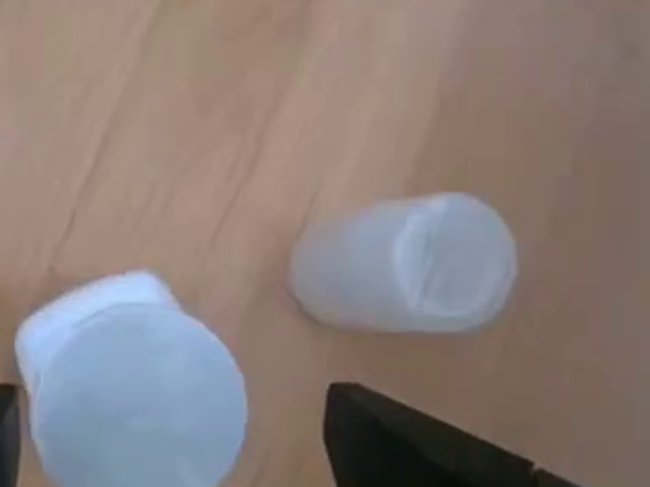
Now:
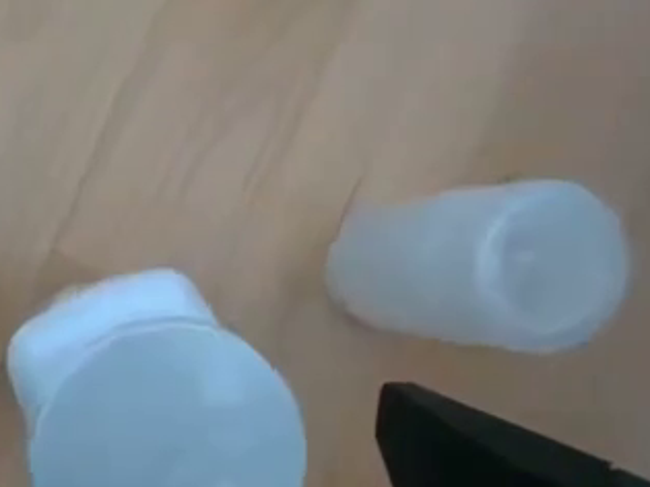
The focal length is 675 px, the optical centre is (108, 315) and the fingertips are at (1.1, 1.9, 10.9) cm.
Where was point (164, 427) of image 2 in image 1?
[135, 388]
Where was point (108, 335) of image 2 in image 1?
[91, 317]
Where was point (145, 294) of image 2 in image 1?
[125, 290]
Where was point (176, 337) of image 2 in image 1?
[143, 315]
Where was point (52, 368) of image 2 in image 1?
[46, 345]
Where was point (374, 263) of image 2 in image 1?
[319, 264]
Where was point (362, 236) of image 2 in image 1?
[312, 242]
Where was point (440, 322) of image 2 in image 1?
[371, 313]
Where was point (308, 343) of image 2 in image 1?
[271, 338]
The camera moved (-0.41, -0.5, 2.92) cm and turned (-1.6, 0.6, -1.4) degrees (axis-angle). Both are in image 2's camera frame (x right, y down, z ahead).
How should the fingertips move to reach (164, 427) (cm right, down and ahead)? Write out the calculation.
Match in image 1: (135, 388)
Lens distortion: small
Without the rotation = (135, 388) rotated by (1.6, -0.6, 1.4) degrees = (126, 370)
Shift in y = 370 - 427 = -57 px
Pixels from centre = 370 - 315 = 55 px
Depth = (focal length * move down - pixels from centre * move ahead) / shift = (675 * (-0.5) - 55 * 2.92) / (-57) = (-337.5 - 160.6) / (-57) = -498.1 / (-57) = 8.7 cm
Right of the camera = (x - centre x) * depth / focal length = (164 - 108) * 8.7 / 675 = 0.7 cm
Down from the camera = (y - centre y) * depth / focal length = (427 - 315) * 8.7 / 675 = 1.4 cm
Offset = (right, down, depth) - fingertips = (0.7, 1.4, 8.7) - (1.1, 1.9, 10.9) = (-0.4, -0.5, -2.2) cm
If I closed now, would that point be between the fingertips? maybe
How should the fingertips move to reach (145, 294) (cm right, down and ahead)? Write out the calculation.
Match in image 1: (125, 290)
Lens distortion: small
Without the rotation = (125, 290) rotated by (1.6, -0.6, 1.4) degrees = (119, 271)
Shift in x = 119 - 145 = -26 px
Pixels from centre = 119 - 108 = 11 px
Depth = (focal length * move right - pixels from centre * move ahead) / shift = (675 * (-0.41) - 11 * 2.92) / (-26) = (-276.75 - 32.12) / (-26) = -308.87 / (-26) = 11.9 cm
Right of the camera = (x - centre x) * depth / focal length = (145 - 108) * 11.9 / 675 = 0.7 cm
Down from the camera = (y - centre y) * depth / focal length = (294 - 315) * 11.9 / 675 = -0.4 cm
Offset = (right, down, depth) - fingertips = (0.7, -0.4, 11.9) - (1.1, 1.9, 10.9) = (-0.4, -2.3, 1.0) cm
If I closed now, would that point be between the fingertips? no
